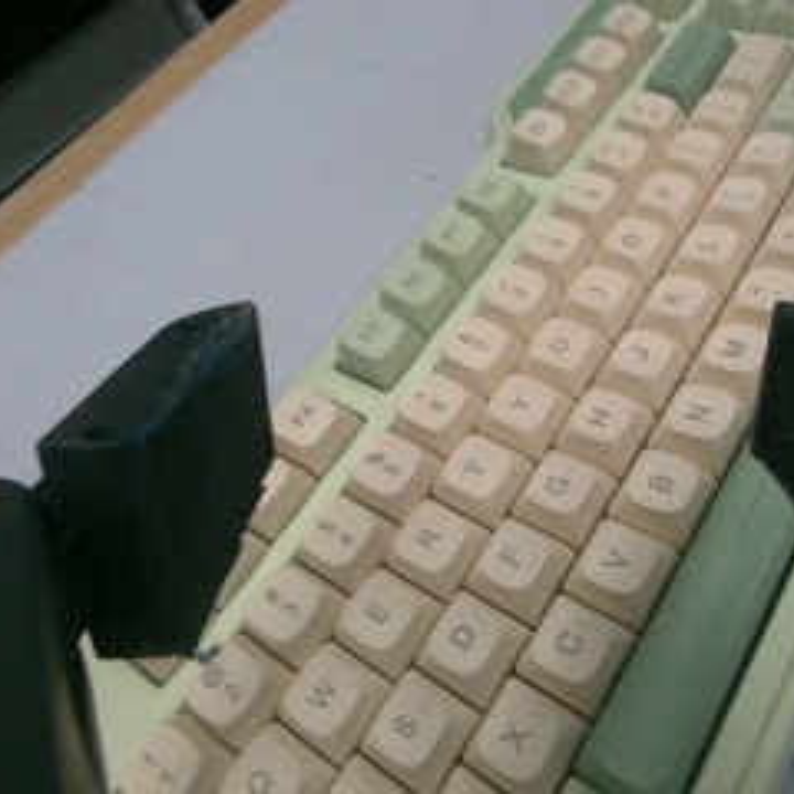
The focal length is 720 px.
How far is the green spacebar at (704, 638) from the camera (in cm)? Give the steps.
Actual span: about 1.7 cm
Edge pixels: (655, 615), (745, 657)
Span in pixels = sqrt((745 - 655)^2 + (657 - 615)^2) = 99 px
Distance = focal length * actual span / span in pixels = 720 * 1.7 / 99 = 12.4 cm
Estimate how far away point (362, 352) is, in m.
0.184
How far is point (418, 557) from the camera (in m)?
0.153
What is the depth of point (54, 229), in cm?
35.1
